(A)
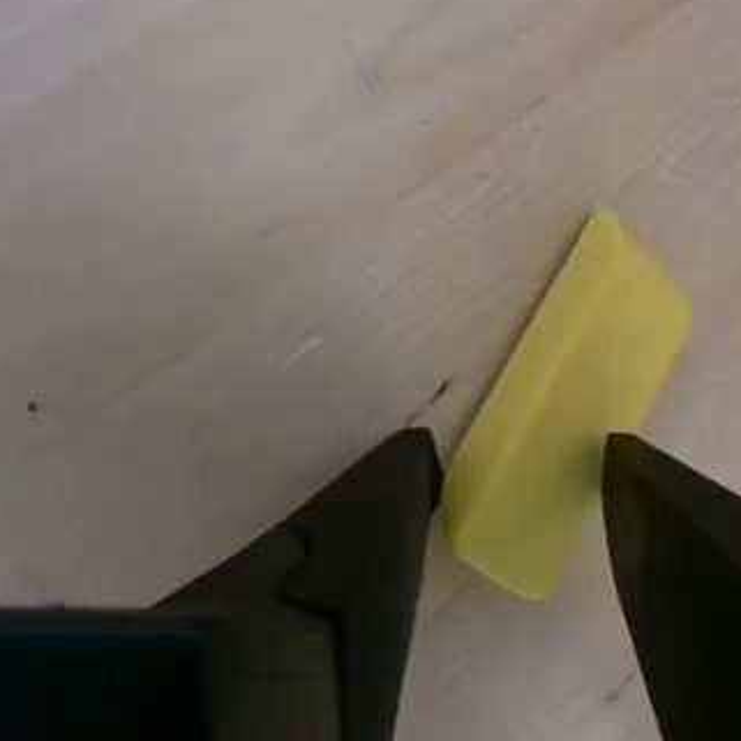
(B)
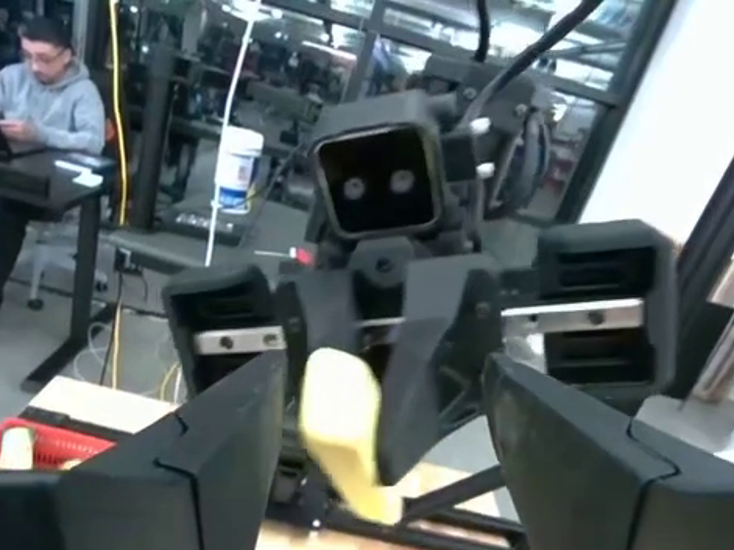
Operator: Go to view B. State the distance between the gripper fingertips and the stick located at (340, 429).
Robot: 1.8 cm
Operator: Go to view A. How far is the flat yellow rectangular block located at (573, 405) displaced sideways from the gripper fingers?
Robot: right by 0.8 cm
